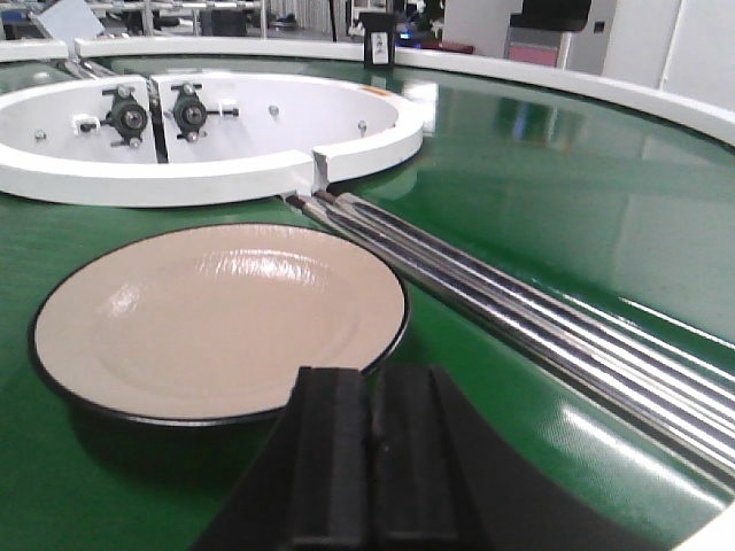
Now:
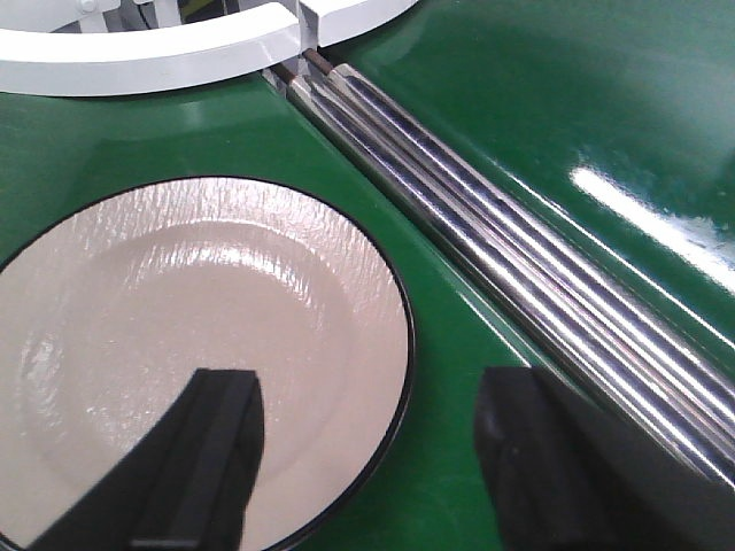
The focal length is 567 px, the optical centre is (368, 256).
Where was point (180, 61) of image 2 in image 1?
[223, 181]
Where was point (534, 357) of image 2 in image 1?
[515, 351]
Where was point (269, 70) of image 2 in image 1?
[286, 200]
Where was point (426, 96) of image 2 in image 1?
[412, 211]
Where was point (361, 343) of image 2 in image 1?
[368, 305]
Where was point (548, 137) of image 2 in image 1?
[511, 230]
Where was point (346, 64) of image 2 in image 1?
[350, 193]
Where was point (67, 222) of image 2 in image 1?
[138, 242]
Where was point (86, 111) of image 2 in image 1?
[146, 215]
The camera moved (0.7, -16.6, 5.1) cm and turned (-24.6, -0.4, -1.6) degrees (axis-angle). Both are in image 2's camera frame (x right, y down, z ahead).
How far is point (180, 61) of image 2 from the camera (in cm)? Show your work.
Match in image 1: (223, 181)
Lens distortion: small
With the camera's turn undone = (223, 181) rotated by (24.6, 0.4, 1.6) degrees = (209, -105)
Shift in y = -105 - 61 = -166 px
Pixels from centre = -105 - 256 = -361 px
Depth = (focal length × move down - pixels from centre × move ahead) / shift = (567 × (-16.6) - (-361) × 5.1) / (-166) = (-9412.2 - (-1841.1)) / (-166) = -7571.1 / (-166) = 45.6 cm
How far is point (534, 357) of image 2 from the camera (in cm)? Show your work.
Match in image 1: (515, 351)
Lens distortion: small
With the camera's turn undone = (515, 351) rotated by (24.6, 0.4, 1.6) degrees = (523, 107)
Shift in y = 107 - 357 = -250 px
Pixels from centre = 107 - 256 = -149 px
Depth = (focal length × move down - pixels from centre × move ahead) / shift = (567 × (-16.6) - (-149) × 5.1) / (-250) = (-9412.2 - (-759.9)) / (-250) = -8652.3 / (-250) = 34.6 cm
